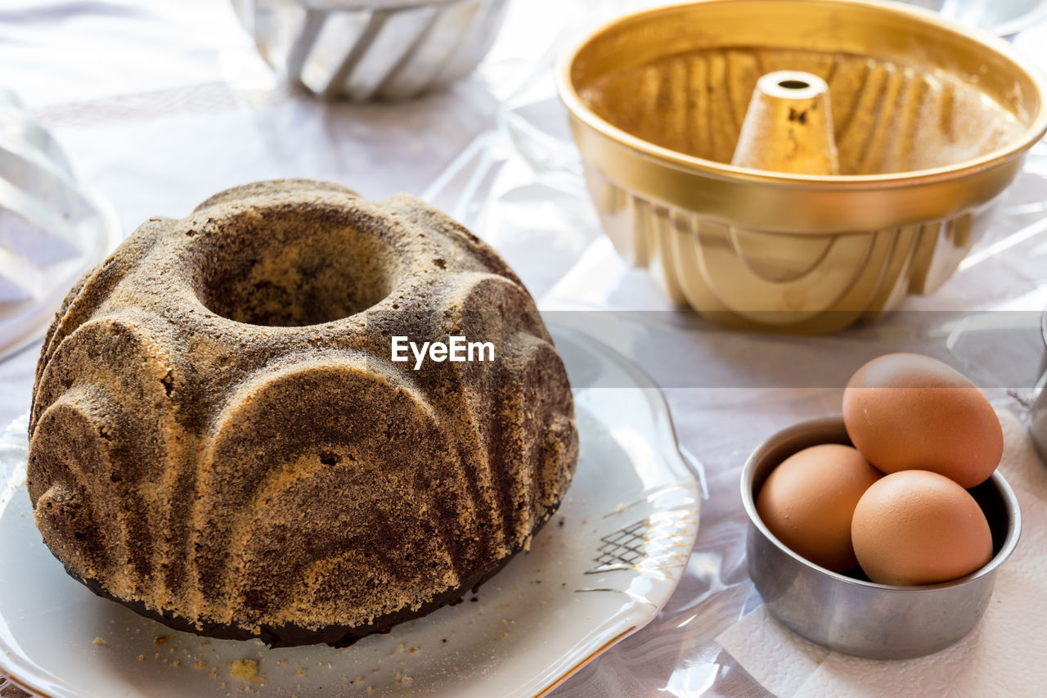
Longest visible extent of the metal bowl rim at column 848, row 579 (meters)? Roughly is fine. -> 0.10 m
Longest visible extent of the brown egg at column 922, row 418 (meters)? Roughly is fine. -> 0.06 m
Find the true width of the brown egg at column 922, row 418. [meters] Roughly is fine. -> 0.04 m
